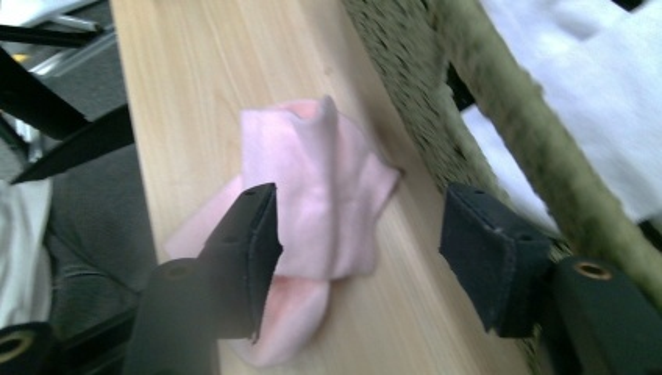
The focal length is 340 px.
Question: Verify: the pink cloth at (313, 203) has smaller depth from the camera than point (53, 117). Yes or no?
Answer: Yes

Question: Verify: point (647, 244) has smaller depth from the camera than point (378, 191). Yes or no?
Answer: Yes

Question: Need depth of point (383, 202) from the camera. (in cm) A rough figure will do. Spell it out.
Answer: Nineteen centimetres

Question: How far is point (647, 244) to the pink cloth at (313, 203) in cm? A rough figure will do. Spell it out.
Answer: Fifteen centimetres

